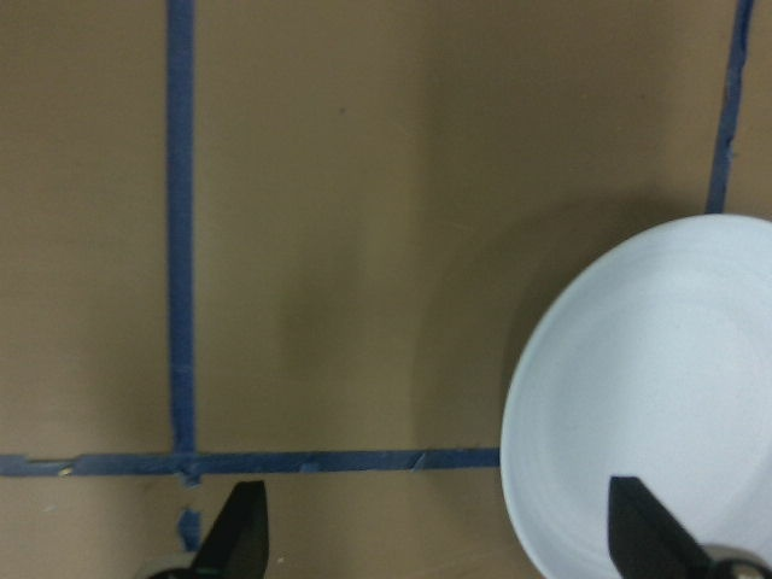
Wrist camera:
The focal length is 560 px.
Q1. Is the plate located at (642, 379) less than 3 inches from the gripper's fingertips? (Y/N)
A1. N

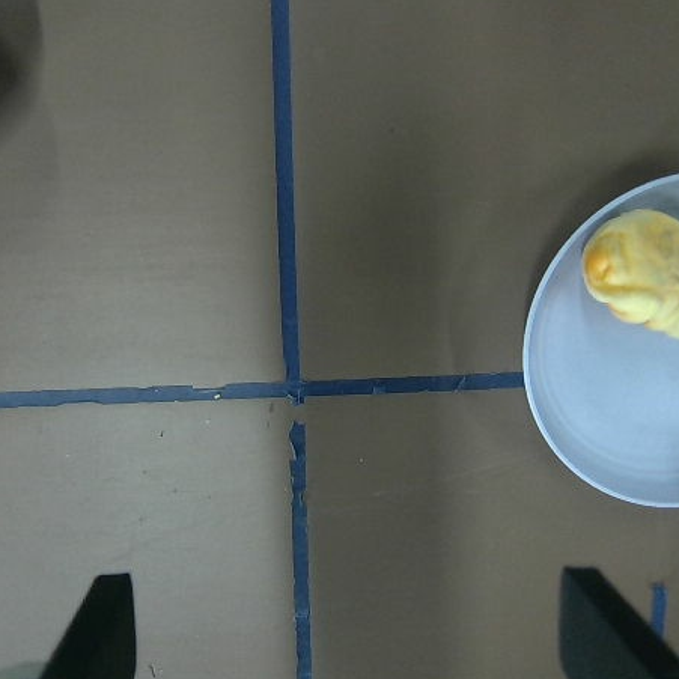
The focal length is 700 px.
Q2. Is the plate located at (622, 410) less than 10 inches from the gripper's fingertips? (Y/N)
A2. N

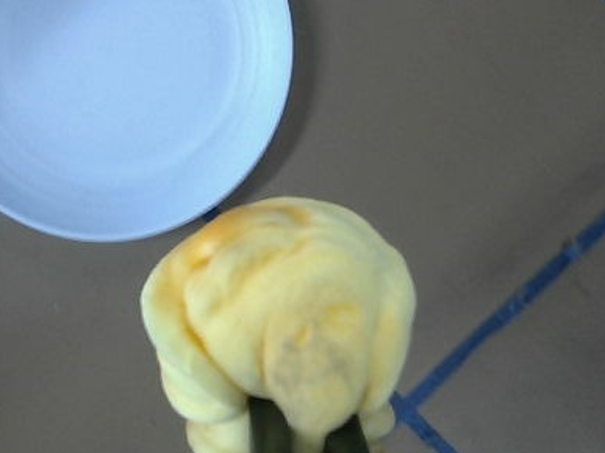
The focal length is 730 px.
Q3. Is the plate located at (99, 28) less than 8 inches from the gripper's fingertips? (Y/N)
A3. N

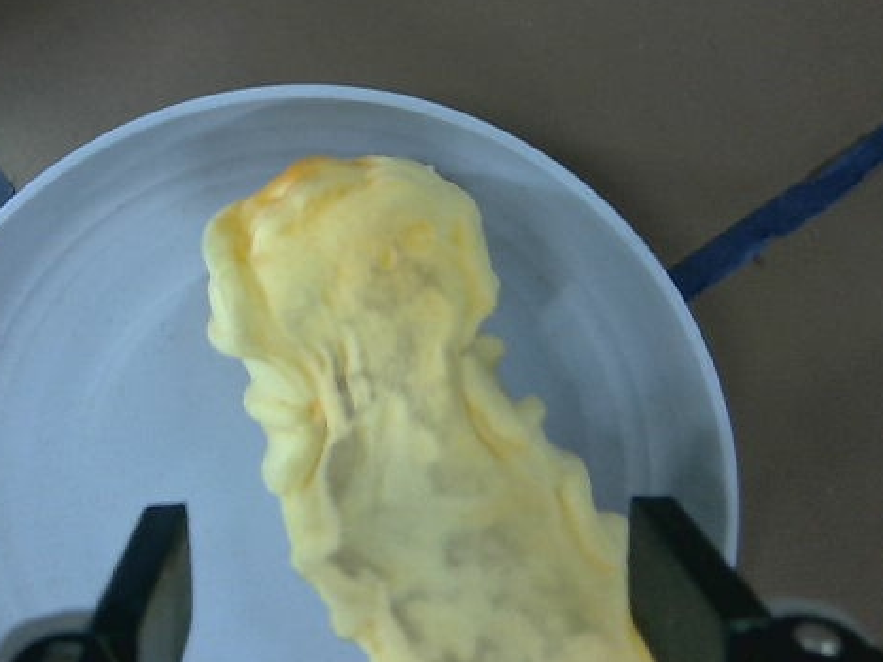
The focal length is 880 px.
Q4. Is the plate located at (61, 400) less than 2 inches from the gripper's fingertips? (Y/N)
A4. N

